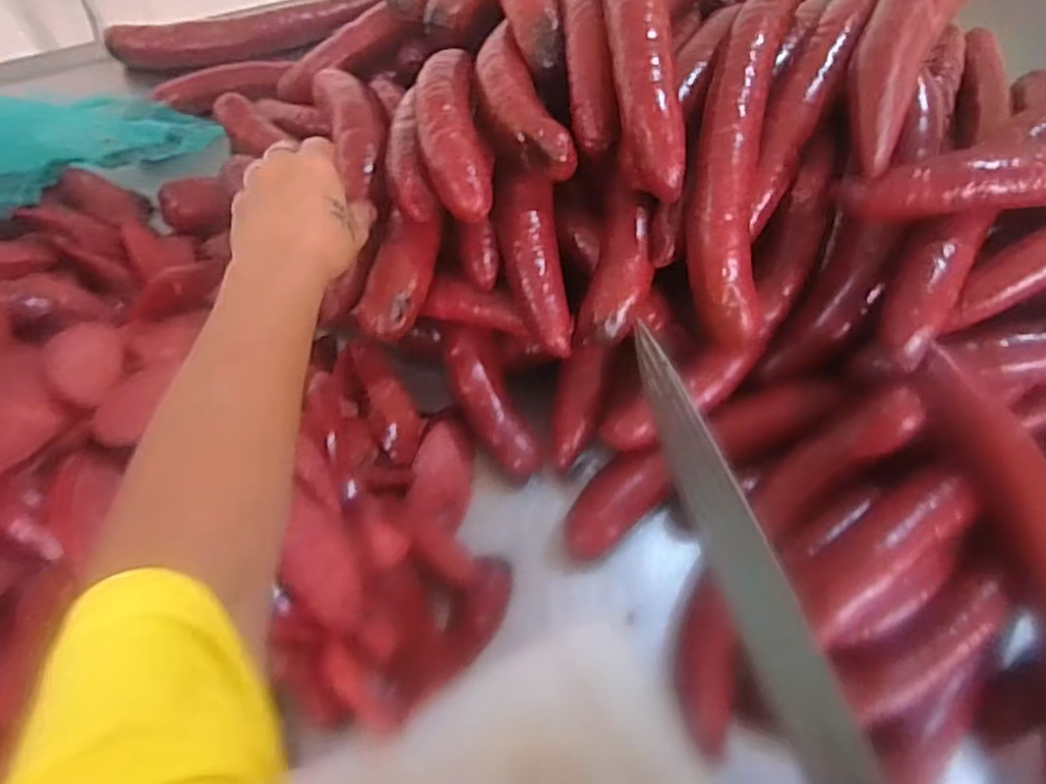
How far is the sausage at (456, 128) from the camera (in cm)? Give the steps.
Edges: (435, 52), (474, 224)
True span ≈ 11.8 cm
Apparent span = √((474 - 435)² + (224 - 52)²) = 176 px
Focal length ≈ 710 px
Depth = focal length · true span / apparent span = 710 · 11.8 / 176 = 47.6 cm
